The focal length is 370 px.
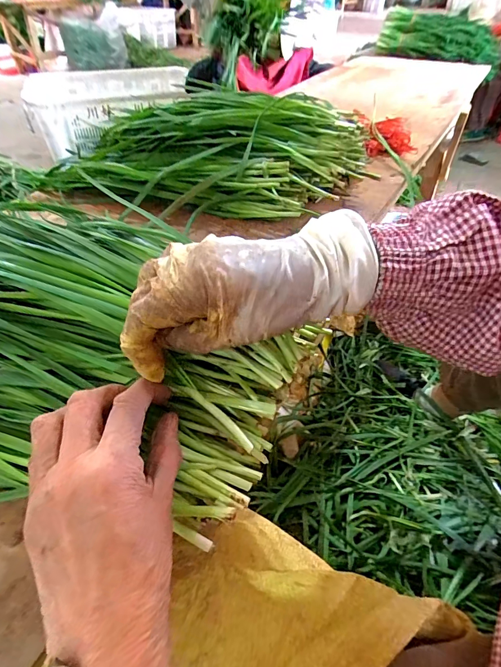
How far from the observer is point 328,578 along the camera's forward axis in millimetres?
297

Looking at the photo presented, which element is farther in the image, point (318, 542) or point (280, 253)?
point (318, 542)

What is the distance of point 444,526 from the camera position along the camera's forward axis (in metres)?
0.513

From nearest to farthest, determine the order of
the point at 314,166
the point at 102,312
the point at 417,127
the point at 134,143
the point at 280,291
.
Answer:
1. the point at 280,291
2. the point at 102,312
3. the point at 314,166
4. the point at 134,143
5. the point at 417,127

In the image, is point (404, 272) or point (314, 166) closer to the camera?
point (404, 272)

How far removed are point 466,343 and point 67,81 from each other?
5.607ft

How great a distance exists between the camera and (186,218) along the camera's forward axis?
0.508m

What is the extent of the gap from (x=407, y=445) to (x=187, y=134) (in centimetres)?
58.4

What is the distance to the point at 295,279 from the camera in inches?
7.94

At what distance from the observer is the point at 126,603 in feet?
0.511

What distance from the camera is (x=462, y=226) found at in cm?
21.5

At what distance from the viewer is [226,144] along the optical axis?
1.619ft

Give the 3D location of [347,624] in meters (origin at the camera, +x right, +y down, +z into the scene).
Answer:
(0.063, 0.190, 0.243)

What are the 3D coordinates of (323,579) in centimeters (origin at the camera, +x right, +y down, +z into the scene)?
(5.8, 19.4, 29.4)

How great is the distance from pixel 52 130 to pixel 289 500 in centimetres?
140.3

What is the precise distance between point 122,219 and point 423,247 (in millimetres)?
409

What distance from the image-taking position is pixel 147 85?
1.517 metres

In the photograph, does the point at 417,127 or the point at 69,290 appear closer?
the point at 69,290

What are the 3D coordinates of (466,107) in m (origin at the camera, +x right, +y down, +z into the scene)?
(0.544, -0.571, 0.940)

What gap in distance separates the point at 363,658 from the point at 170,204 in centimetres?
50.3

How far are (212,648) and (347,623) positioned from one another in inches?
3.63

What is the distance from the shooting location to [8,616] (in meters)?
0.198

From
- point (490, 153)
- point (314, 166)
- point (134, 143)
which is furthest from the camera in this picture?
point (490, 153)
